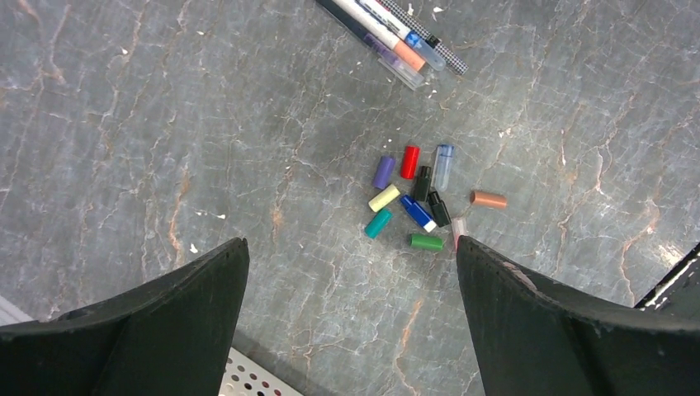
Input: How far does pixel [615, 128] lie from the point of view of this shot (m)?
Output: About 0.326 metres.
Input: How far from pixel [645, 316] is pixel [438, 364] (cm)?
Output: About 33.5 centimetres.
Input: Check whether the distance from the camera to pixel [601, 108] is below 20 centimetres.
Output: No.
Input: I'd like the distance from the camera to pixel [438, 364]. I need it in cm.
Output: About 36.9 centimetres.
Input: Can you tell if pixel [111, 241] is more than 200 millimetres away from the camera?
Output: Yes.
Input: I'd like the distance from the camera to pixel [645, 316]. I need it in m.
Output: About 0.070 metres.
